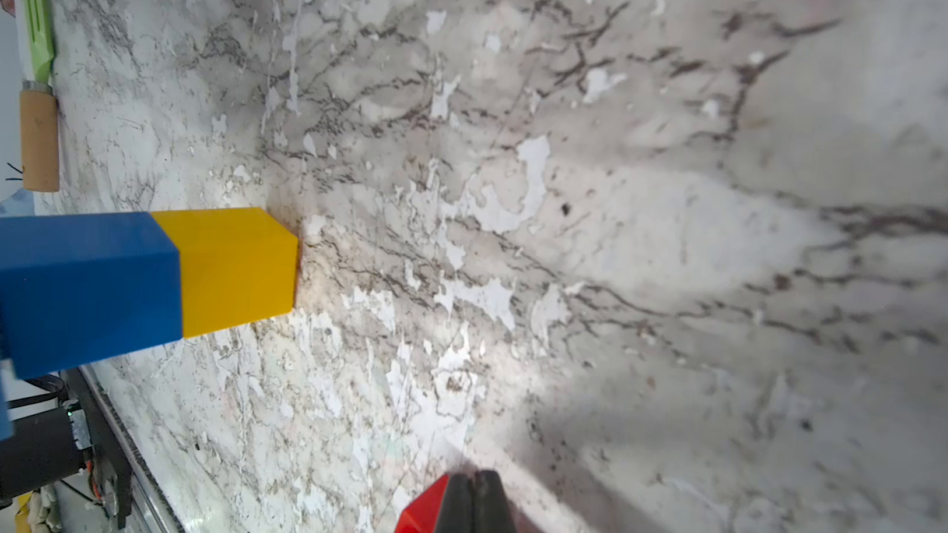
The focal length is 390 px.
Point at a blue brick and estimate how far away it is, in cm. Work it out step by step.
Pixel: (81, 273)
Edge pixels: (76, 215), (93, 361)
Apparent span = √((93 - 76)² + (361 - 215)²) = 147 px
True span ≈ 4.1 cm
Depth = focal length × true span / apparent span = 390 × 4.1 / 147 = 10.9 cm
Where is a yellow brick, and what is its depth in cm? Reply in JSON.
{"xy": [236, 249], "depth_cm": 13.3}
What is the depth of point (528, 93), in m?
0.094
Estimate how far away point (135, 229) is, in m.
0.122
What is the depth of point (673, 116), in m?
0.077
